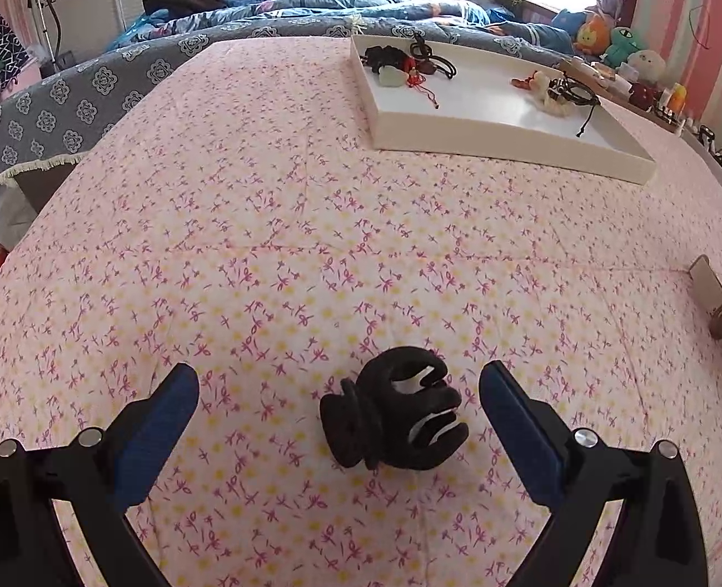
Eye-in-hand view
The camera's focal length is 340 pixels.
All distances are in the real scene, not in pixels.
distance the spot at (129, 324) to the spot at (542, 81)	0.52 m
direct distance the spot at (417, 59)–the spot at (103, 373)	0.45 m
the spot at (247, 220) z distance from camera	0.20 m
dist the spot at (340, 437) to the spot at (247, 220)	0.14 m
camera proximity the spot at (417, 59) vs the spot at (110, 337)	the spot at (110, 337)
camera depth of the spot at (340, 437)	0.12 m
